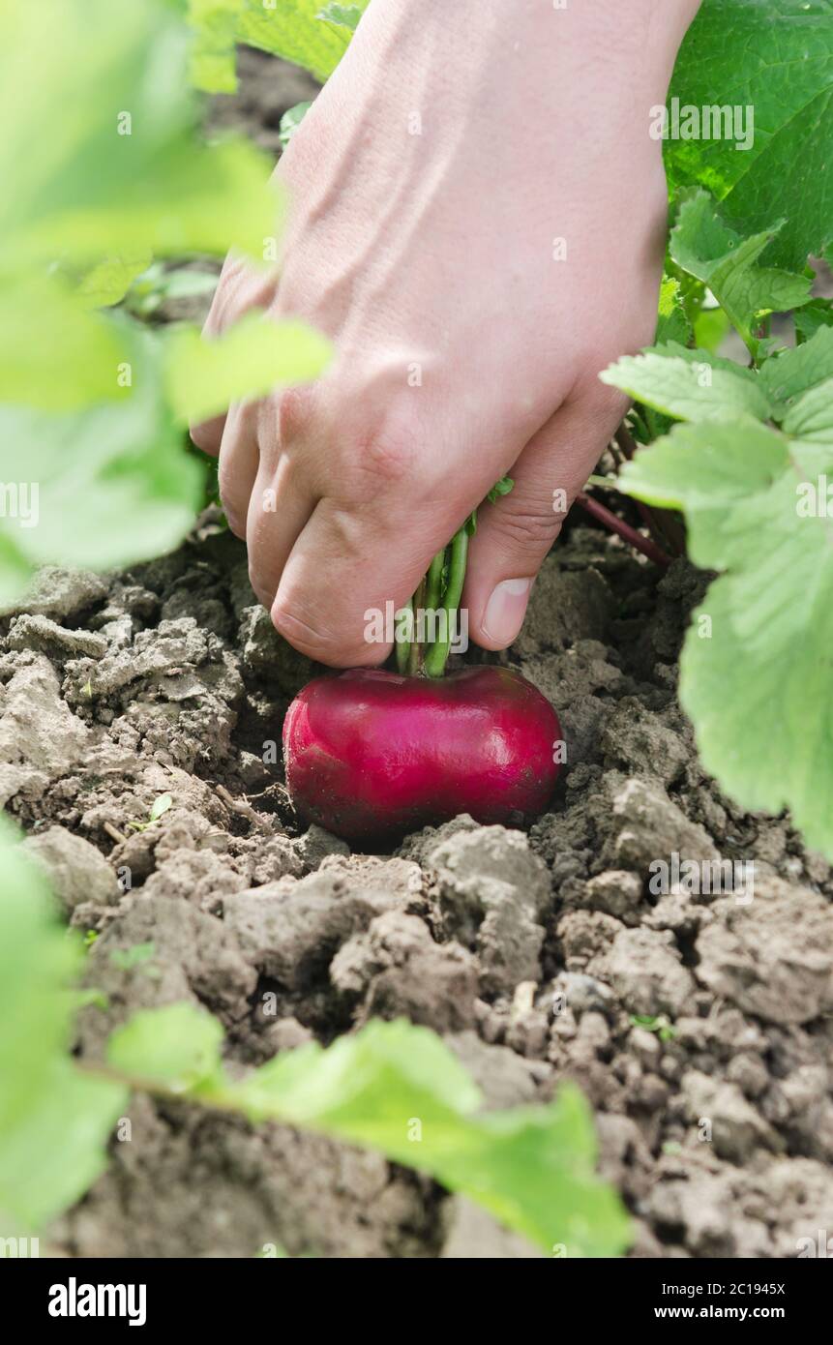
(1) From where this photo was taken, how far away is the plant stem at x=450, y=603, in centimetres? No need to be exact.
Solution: ~35 centimetres
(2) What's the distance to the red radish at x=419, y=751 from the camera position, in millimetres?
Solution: ~345 millimetres
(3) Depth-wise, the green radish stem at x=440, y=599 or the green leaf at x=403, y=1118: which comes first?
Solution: The green leaf
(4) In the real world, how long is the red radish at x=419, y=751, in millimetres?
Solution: ~53 millimetres
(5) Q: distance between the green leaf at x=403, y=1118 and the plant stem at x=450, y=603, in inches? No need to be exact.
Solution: ~6 inches
